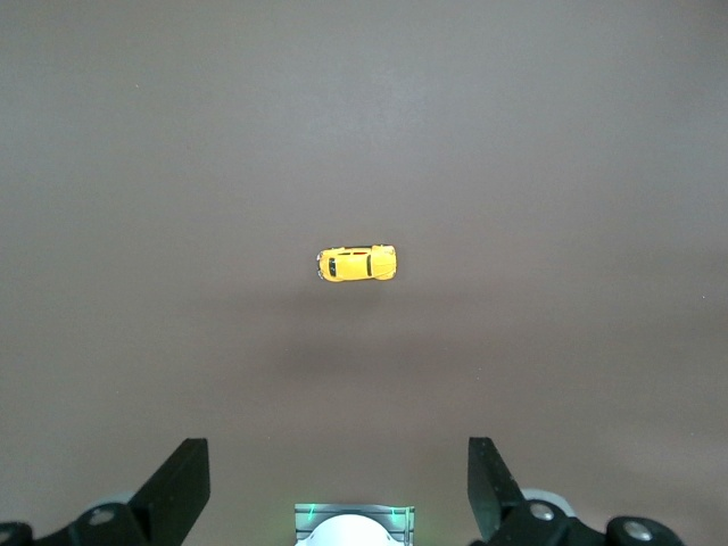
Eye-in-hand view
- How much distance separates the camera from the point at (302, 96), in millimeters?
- Maybe 581 millimeters.
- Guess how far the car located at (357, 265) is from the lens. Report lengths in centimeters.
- I'd say 59.5 centimeters.
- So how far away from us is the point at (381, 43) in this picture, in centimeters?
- Roughly 56.6 centimeters.
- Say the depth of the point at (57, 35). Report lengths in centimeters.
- 56.8 centimeters or so.
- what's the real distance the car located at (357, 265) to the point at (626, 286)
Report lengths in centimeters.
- 38.9 centimeters or so.
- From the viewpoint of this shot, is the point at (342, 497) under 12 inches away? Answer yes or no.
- No.
